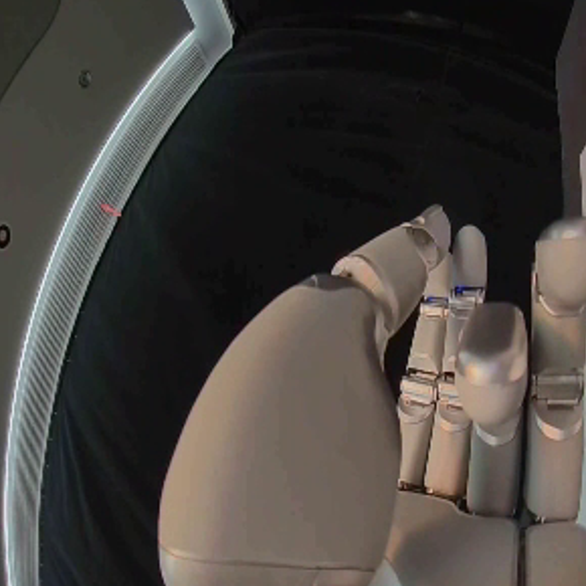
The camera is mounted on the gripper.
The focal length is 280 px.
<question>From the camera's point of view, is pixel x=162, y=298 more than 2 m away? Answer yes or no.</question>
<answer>no</answer>
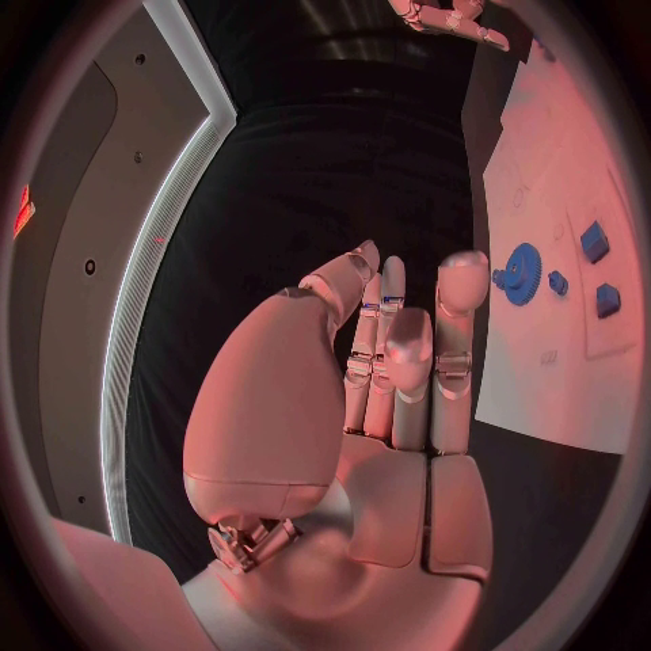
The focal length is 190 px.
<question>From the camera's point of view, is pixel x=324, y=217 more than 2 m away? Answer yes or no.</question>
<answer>no</answer>
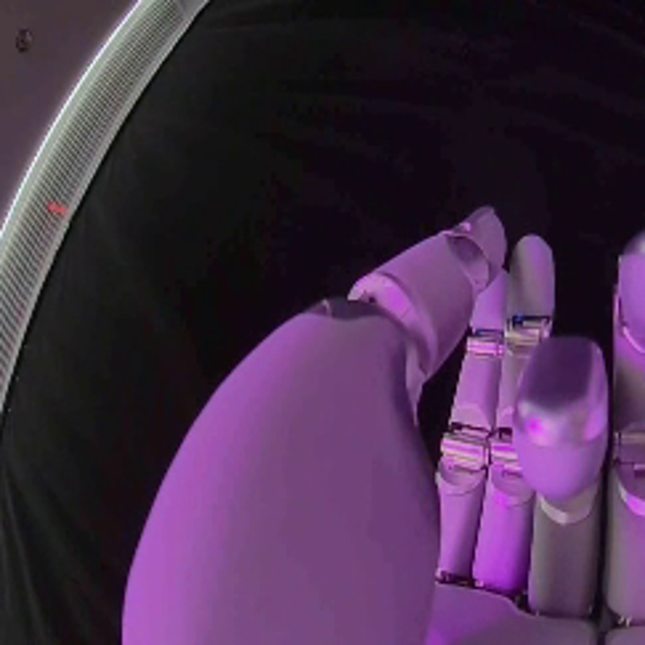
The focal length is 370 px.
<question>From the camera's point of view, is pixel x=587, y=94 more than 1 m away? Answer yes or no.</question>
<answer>no</answer>
